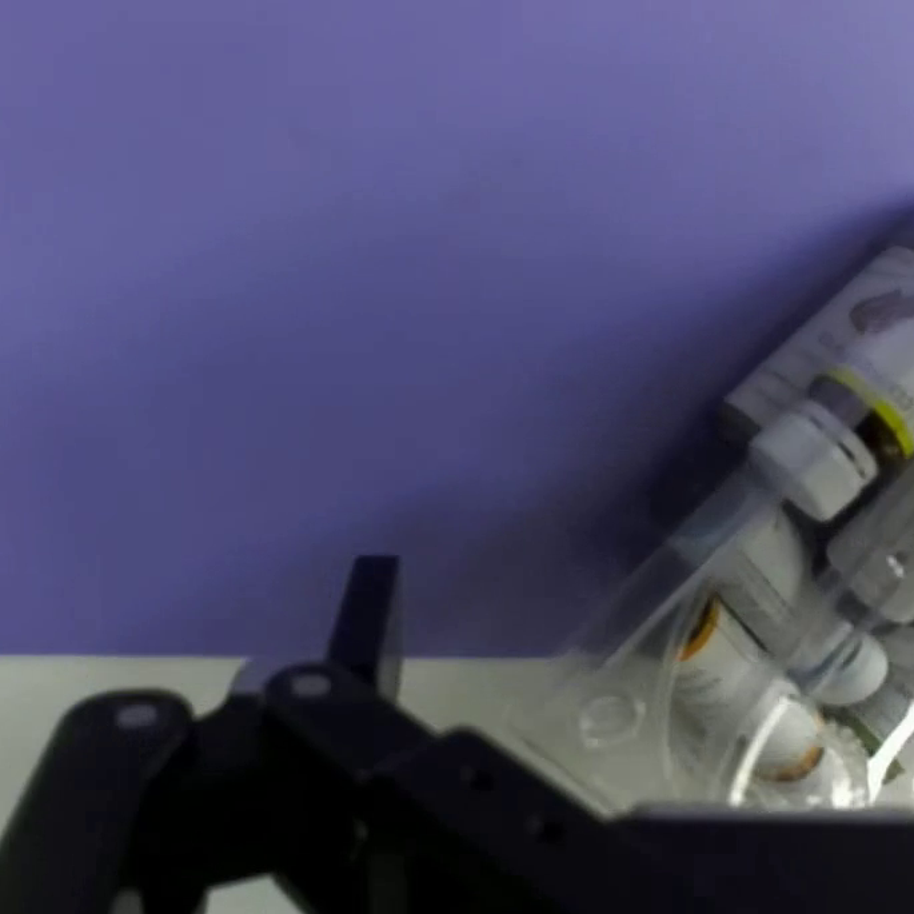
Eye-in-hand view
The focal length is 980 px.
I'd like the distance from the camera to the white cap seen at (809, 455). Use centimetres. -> Approximately 18.6 cm
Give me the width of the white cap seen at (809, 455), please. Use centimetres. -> Approximately 2.1 cm
